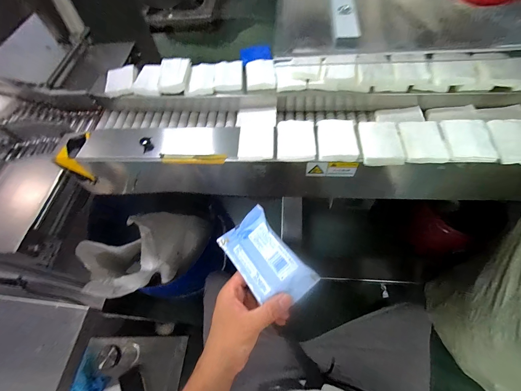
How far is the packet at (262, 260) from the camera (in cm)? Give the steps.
Edge pixels: (236, 226), (298, 301)
Actual span ~ 13.7 cm
Span in the image = sqrt((298 - 236)**2 + (301 - 226)**2) = 97 px
Focal length ~ 250 px
Distance from the camera = focal length * actual span / span in the image = 250 * 13.7 / 97 = 35.3 cm
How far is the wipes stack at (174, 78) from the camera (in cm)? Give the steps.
Edge pixels: (174, 58), (174, 94)
Actual span ~ 9.4 cm
Span in the image = 94 - 58 = 36 px
Distance from the camera = focal length * actual span / span in the image = 250 * 9.4 / 36 = 65.3 cm
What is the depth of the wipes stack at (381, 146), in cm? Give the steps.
Edge pixels: (360, 143), (401, 144)
Actual span ~ 8.5 cm
Span in the image = sqrt((401 - 360)**2 + (144 - 143)**2) = 41 px
Distance from the camera = focal length * actual span / span in the image = 250 * 8.5 / 41 = 51.8 cm
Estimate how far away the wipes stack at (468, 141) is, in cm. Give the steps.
Edge pixels: (439, 123), (497, 160)
Actual span ~ 13.5 cm
Span in the image = sqrt((497 - 439)**2 + (160 - 123)**2) = 69 px
Distance from the camera = focal length * actual span / span in the image = 250 * 13.5 / 69 = 48.9 cm
